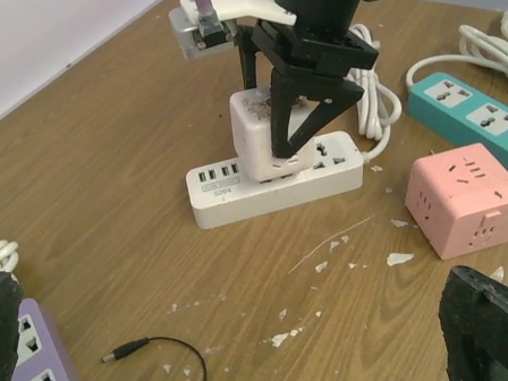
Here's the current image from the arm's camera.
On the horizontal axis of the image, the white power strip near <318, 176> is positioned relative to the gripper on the right.
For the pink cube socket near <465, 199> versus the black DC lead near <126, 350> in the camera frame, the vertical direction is up.
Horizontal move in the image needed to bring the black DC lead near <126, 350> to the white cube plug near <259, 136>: right.
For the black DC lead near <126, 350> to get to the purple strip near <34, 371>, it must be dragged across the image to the left.
